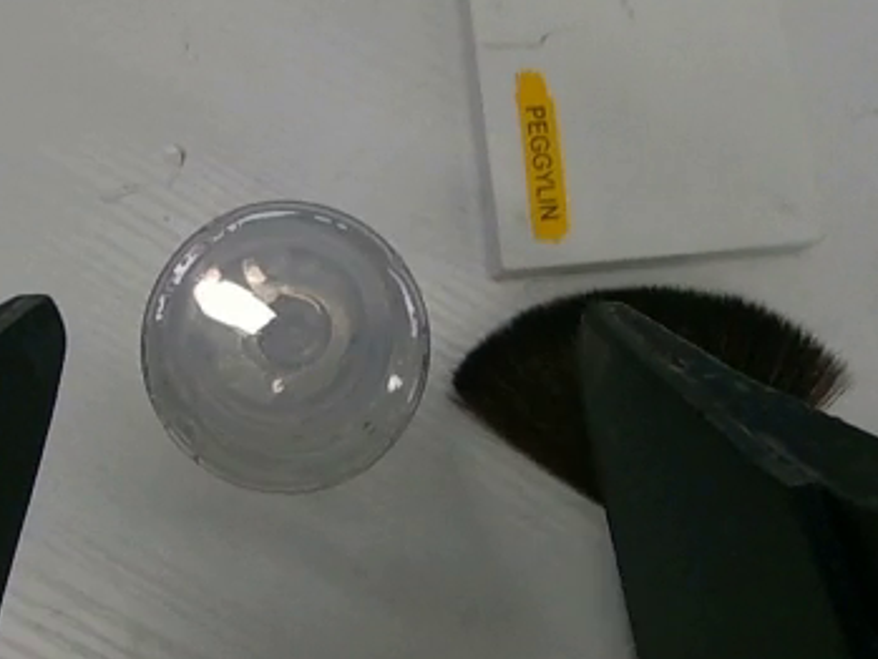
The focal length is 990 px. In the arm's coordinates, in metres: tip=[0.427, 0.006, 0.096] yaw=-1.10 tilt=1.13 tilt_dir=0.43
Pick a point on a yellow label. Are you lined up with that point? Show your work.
Yellow label: at (542, 157)
Spot straight below the gripper: (317, 323)
Error right in the picture ~ 0.053 m
Error up in the picture ~ 0.047 m
Picture right, in the arm's axes = (cos(yaw), sin(yaw)) = (cos(-1.10), sin(-1.10)) = (0.454, -0.891)
Picture up, in the arm's axes = (-sin(yaw), cos(yaw)) = (0.891, 0.454)
Move = error right * picture right + error up * picture up = 0.053 * (0.454, -0.891) + 0.047 * (0.891, 0.454) = (0.066, -0.026) m
Goal = tip + move = (0.427, 0.006) + (0.066, -0.026) = (0.493, -0.020) m
Length of the move = sqrt(0.066**2 + (-0.026)**2) = 0.071 m
Lined up (within 0.02 m)? 0.071 >= 0.02, so no
